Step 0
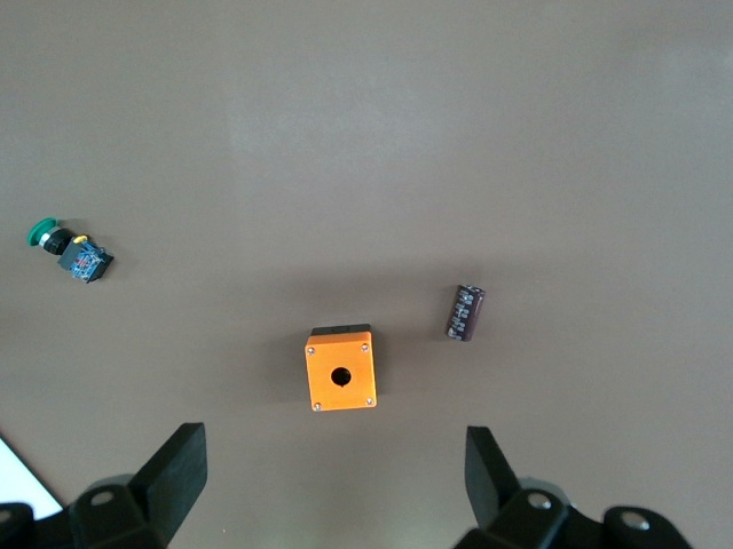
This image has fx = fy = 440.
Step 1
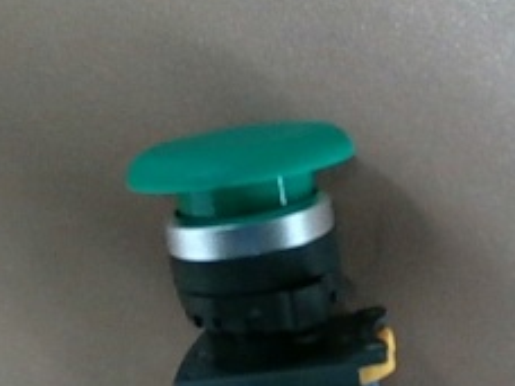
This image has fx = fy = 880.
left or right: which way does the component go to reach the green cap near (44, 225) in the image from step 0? left
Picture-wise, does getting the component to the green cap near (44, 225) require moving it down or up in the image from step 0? up
